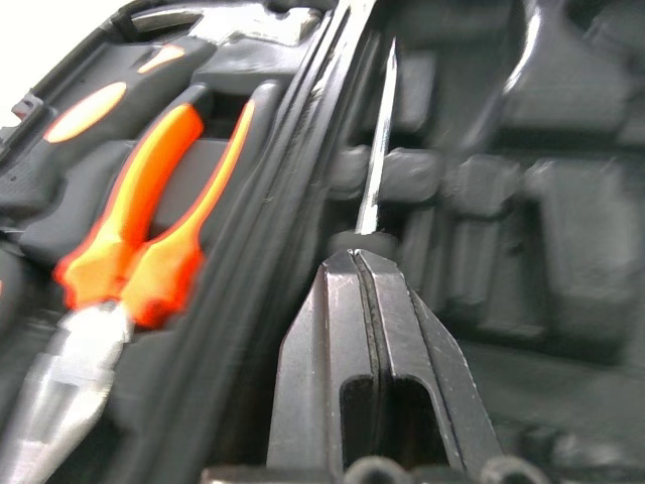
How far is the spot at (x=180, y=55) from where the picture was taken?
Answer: Around 18.0 centimetres.
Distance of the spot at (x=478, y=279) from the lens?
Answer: Around 10.4 centimetres.
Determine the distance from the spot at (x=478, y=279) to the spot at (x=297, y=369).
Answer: Around 6.3 centimetres.
